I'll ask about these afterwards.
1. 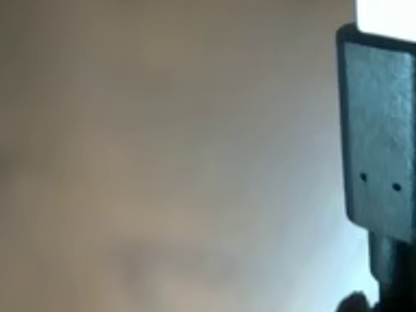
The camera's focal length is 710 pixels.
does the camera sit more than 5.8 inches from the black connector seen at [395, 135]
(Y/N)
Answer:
N.
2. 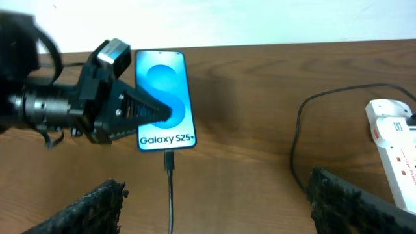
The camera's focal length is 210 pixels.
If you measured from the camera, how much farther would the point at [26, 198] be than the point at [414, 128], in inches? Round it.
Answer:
The depth gap between the point at [414, 128] and the farther point at [26, 198] is 5 inches.
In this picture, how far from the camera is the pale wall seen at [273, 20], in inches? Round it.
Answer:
From where the picture was taken, the pale wall seen at [273, 20] is about 21 inches away.
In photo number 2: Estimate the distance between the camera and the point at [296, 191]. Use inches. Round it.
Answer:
From where the picture was taken, the point at [296, 191] is about 15 inches away.
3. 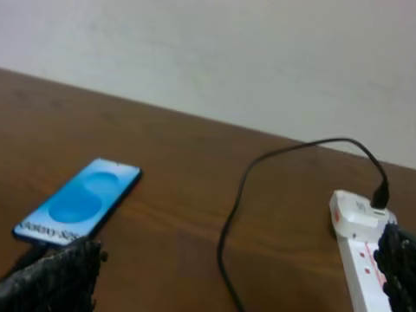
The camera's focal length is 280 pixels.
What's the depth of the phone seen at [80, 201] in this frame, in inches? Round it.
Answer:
The phone seen at [80, 201] sits 14 inches from the camera.
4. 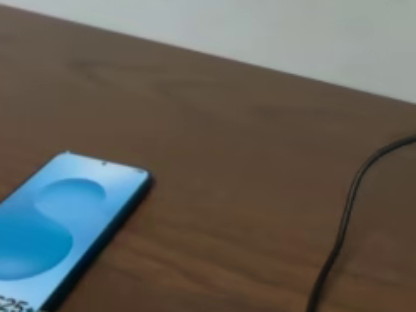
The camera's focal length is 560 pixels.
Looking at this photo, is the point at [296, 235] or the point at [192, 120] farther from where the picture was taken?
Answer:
When the point at [296, 235] and the point at [192, 120] are compared by camera distance, the farther is the point at [192, 120].
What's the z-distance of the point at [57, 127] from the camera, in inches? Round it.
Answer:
The distance from the camera to the point at [57, 127] comes out to 20 inches.
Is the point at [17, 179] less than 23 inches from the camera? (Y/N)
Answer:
Y.
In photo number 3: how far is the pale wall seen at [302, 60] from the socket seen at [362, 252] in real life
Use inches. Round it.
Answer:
In the real scene, the socket seen at [362, 252] and the pale wall seen at [302, 60] are separated by 15 inches, point to point.
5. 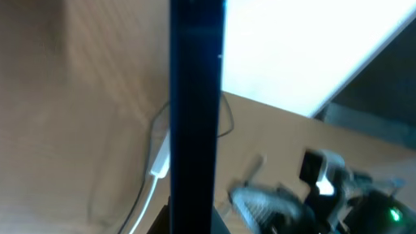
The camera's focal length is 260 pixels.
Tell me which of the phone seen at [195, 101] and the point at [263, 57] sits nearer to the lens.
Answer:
Of the phone seen at [195, 101] and the point at [263, 57], the camera is closer to the phone seen at [195, 101].
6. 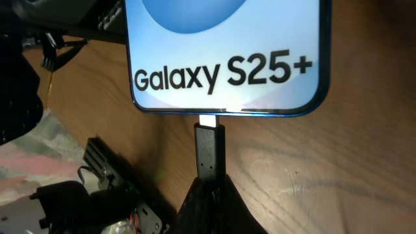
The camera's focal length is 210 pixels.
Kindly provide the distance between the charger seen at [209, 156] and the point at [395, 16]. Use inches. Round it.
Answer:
distance from the charger seen at [209, 156] to the point at [395, 16] is roughly 10 inches
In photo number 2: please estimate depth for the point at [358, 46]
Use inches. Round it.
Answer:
From the lens, the point at [358, 46] is about 21 inches away.
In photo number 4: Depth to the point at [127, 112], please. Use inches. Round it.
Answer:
The estimated depth of the point at [127, 112] from the camera is 21 inches.
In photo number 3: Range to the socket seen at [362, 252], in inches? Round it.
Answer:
The z-distance from the camera to the socket seen at [362, 252] is 12 inches.
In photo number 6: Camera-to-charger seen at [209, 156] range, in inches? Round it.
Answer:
The scene depth at the charger seen at [209, 156] is 3 inches.
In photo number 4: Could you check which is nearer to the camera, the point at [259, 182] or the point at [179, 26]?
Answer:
Out of the point at [259, 182] and the point at [179, 26], closest to the camera is the point at [259, 182].
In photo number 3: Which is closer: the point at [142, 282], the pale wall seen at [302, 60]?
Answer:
Comparing the point at [142, 282] and the pale wall seen at [302, 60], the smaller distance from the camera belongs to the point at [142, 282].
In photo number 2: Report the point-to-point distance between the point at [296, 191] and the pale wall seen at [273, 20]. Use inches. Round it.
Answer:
The 3D distance between the point at [296, 191] and the pale wall seen at [273, 20] comes to 16 inches.
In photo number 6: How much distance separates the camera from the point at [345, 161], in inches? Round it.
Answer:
The distance from the camera to the point at [345, 161] comes out to 9 inches.
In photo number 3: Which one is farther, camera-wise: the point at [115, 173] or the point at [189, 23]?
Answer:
For the point at [115, 173] versus the point at [189, 23], the deeper object is the point at [189, 23].
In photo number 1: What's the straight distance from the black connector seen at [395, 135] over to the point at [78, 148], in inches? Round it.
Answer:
The black connector seen at [395, 135] and the point at [78, 148] are 13 inches apart.
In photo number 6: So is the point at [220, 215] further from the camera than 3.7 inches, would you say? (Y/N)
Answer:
N.
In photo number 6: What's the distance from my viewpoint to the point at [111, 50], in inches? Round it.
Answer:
The scene depth at the point at [111, 50] is 20 inches.
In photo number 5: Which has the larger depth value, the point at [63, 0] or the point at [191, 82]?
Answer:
In terms of distance to the camera, between the point at [63, 0] and the point at [191, 82] the larger belongs to the point at [63, 0].
